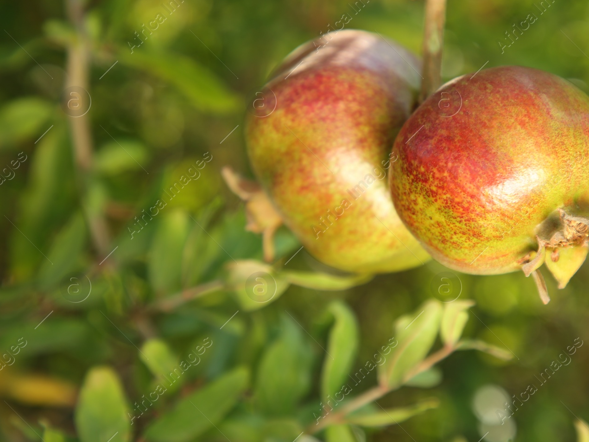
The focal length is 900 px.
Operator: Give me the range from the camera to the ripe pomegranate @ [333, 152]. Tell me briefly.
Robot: That's 11.9 inches.
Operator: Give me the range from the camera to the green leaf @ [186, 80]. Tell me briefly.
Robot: That's 15.7 inches.
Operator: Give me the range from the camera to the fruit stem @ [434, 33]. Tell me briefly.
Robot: That's 11.7 inches.
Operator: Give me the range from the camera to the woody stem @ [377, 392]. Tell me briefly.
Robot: That's 12.5 inches.
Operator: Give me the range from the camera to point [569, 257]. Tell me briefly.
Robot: That's 10.5 inches.
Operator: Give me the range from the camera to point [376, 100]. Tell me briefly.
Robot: That's 12.1 inches.
